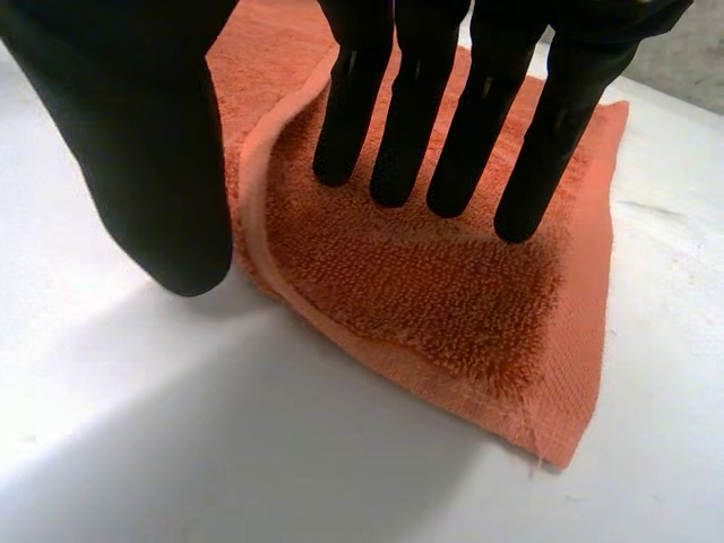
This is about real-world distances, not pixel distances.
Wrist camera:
The straight-line distance between the point at column 524, row 450 and the point at column 705, row 215 is 23 cm.
The estimated distance from the point at column 672, row 525 to the point at column 394, row 247 is 10 cm.
The distance between the camera and the point at column 673, row 337 comes out to 15 cm.
The camera sees the point at column 705, row 215 at a depth of 25 cm.
